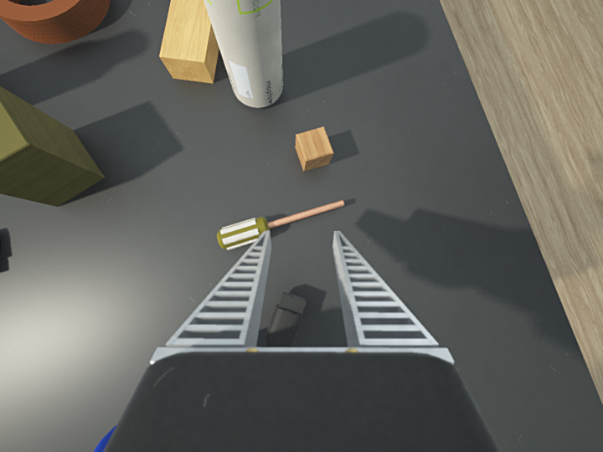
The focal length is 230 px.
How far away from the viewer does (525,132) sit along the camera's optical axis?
1147 millimetres

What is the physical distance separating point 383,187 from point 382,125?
0.229ft

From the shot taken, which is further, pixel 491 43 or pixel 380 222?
pixel 491 43

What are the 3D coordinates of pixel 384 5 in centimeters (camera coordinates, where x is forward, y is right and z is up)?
(27.8, 9.9, 26.1)

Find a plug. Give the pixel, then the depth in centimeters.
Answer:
[285,321], 20.1 centimeters

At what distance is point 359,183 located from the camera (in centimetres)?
24.5

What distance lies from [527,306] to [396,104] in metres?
0.250

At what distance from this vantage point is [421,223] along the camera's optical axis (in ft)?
0.794

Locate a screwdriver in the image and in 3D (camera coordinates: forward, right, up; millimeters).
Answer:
(259, 225), at (212, -38, 0)

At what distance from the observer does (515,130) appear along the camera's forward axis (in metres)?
1.146

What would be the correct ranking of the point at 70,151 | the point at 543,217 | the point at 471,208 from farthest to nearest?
the point at 543,217, the point at 471,208, the point at 70,151

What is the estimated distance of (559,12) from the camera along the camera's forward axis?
126.2 centimetres

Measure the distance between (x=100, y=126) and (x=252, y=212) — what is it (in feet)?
0.586

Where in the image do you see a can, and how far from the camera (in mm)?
[249,47], 176 mm

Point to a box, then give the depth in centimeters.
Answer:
(40, 155), 17.4 centimeters

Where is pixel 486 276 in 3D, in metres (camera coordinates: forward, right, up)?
(0.238, 0.187, -0.051)

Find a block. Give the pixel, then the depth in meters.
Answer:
(313, 148), 0.218 meters

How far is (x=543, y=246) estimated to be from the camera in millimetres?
1069

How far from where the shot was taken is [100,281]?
8.56 inches

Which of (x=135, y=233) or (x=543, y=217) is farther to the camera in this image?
(x=543, y=217)

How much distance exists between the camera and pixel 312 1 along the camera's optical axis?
0.896 ft

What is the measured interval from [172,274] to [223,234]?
0.066 metres
